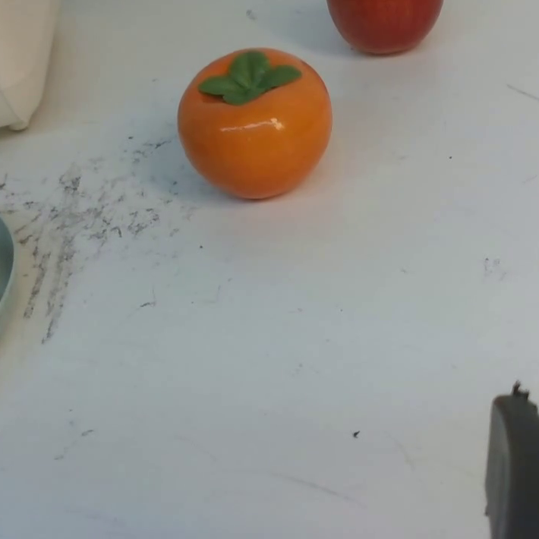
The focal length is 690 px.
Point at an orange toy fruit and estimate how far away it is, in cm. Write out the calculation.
Pixel: (254, 107)
Endpoints: (206, 179), (305, 63)
Apparent span = sqrt((305 - 206)^2 + (179 - 63)^2) = 153 px
True span: about 8.1 cm
Depth = focal length * true span / apparent span = 690 * 8.1 / 153 = 36.5 cm
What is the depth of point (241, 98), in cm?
35.0
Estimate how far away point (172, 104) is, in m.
0.481
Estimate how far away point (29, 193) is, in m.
0.421
